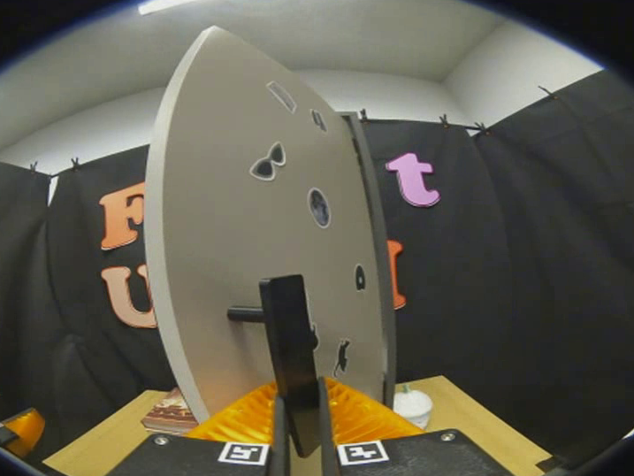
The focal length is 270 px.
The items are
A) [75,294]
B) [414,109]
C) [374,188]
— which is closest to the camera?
[374,188]

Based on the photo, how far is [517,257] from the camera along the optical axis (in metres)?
0.834

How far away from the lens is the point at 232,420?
0.262 ft

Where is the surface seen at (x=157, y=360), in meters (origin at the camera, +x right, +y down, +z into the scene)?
(-0.665, 0.546, 0.848)

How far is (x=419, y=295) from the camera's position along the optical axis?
0.878 meters

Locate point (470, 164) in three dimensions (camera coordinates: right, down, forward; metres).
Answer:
(0.645, -0.391, 0.937)

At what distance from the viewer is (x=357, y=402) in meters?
0.102

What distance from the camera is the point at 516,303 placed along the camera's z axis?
81.7cm

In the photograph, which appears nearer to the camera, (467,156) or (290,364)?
(290,364)

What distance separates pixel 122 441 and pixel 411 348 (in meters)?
1.096

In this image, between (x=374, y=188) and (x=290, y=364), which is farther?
(x=374, y=188)

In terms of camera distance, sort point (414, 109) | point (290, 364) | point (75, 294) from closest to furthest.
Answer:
point (290, 364) → point (75, 294) → point (414, 109)

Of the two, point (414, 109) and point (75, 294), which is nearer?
point (75, 294)

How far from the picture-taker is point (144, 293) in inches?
33.69

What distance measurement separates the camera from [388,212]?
924 mm

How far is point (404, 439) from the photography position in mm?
60

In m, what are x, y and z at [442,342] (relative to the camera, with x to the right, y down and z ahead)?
(0.483, 0.419, 0.849)

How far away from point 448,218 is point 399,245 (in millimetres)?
240

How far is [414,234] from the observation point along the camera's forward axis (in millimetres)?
909

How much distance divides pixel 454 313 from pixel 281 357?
0.955 m

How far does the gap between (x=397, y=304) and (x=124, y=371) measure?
1.219 meters

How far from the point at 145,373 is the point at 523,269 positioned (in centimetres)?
167.6

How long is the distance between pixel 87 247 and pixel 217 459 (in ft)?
3.985
